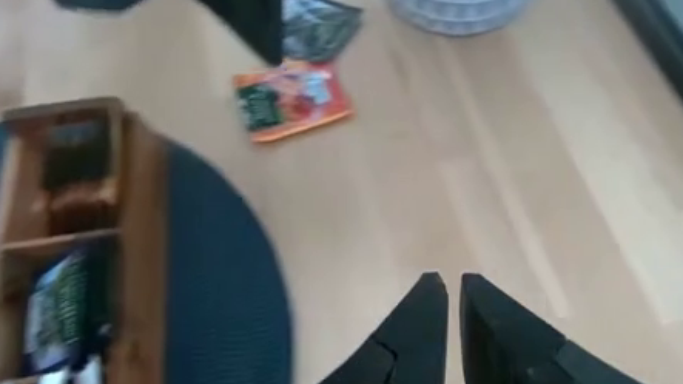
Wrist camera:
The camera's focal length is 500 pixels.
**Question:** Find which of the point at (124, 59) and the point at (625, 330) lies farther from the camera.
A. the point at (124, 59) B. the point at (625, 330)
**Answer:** A

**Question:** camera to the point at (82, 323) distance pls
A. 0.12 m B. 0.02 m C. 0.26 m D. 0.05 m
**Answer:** C

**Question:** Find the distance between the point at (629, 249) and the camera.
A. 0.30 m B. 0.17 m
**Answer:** A

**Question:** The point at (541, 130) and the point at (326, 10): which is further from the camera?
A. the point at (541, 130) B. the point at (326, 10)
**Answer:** B

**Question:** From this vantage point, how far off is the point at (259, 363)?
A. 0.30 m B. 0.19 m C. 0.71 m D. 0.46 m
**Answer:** A

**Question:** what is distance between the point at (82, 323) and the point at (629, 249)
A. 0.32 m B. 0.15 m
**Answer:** A

